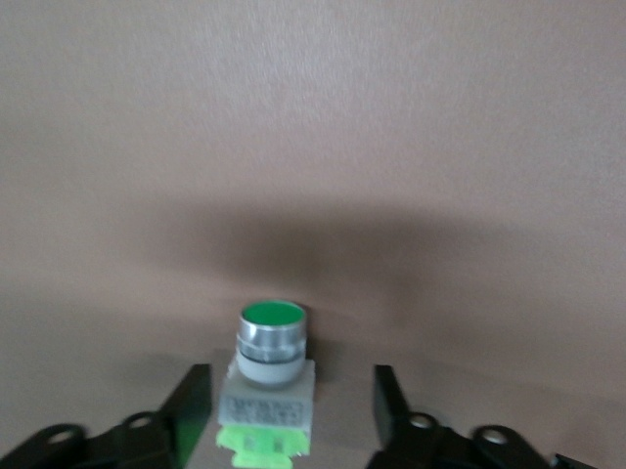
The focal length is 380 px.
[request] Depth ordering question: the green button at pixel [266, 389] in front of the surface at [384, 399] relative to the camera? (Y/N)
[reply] N.
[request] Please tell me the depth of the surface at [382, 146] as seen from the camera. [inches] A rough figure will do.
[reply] Maybe 6 inches.
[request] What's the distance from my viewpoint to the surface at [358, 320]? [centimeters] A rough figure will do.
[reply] About 16 centimeters.
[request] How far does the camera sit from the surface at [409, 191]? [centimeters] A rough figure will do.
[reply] Close to 15 centimeters.
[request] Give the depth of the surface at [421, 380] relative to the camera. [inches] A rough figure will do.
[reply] Roughly 7 inches.
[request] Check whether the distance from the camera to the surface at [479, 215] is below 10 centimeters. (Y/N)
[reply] N.
